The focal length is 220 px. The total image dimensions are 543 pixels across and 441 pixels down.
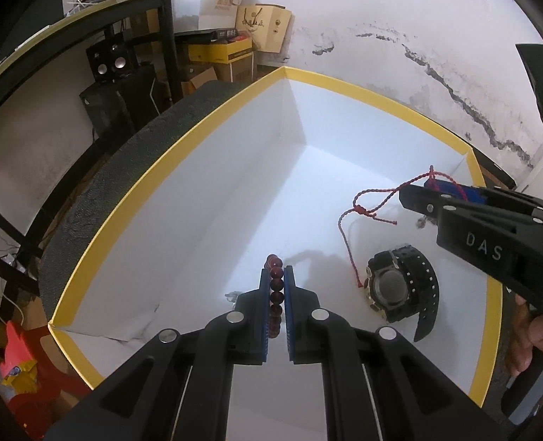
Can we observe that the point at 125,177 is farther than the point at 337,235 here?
Yes

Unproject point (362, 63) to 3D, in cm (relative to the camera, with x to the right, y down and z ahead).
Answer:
(58.8, -102.6, 104.3)

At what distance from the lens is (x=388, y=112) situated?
0.19m

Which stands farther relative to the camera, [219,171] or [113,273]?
[219,171]

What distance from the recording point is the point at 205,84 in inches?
15.52

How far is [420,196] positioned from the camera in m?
0.12

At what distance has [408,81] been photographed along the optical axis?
3.241 ft

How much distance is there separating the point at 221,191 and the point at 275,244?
2.85 inches

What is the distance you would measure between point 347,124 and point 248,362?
0.25 meters

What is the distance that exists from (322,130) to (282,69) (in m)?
0.09

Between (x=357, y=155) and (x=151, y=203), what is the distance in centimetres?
24.1

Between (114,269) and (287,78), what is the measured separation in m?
0.25

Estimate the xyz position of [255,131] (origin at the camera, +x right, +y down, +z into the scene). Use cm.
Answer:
(-1.7, -9.2, 21.1)

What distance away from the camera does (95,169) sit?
0.83 m

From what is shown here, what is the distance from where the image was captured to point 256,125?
0.20 metres

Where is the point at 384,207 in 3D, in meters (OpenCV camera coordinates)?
(0.134, -0.015, 0.232)

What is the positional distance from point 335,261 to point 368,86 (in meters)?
1.48

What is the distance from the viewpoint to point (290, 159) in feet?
0.86

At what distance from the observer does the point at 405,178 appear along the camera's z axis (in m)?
0.24

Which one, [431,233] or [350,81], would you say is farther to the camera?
[350,81]

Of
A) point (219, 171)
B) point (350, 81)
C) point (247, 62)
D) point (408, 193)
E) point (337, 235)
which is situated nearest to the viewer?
point (408, 193)

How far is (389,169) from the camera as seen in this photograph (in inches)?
9.62

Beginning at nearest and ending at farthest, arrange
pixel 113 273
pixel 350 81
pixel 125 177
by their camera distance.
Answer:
pixel 113 273 → pixel 125 177 → pixel 350 81
